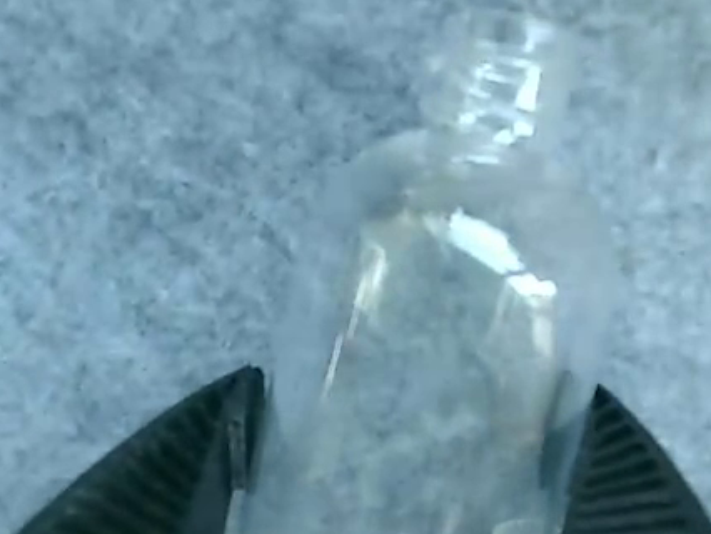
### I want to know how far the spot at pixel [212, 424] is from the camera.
About 10.5cm

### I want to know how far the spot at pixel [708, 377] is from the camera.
About 11.5cm

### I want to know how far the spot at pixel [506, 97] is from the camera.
About 11.1cm

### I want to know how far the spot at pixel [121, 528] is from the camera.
About 8.8cm

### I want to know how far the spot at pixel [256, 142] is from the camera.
About 11.6cm

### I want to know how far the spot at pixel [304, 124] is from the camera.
About 11.5cm

